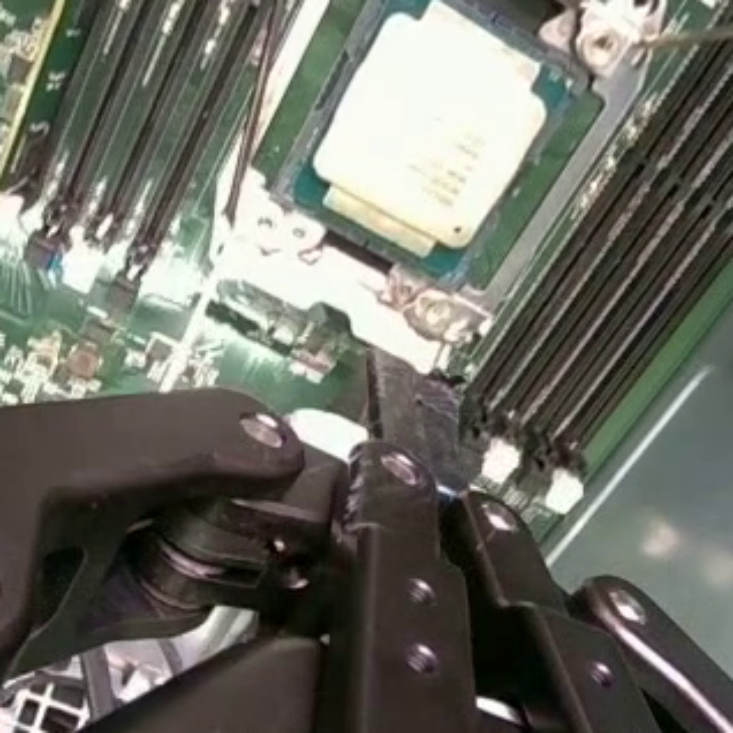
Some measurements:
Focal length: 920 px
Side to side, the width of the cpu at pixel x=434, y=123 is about 4.3 centimetres.
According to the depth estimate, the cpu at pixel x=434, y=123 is 20.4 centimetres from the camera.
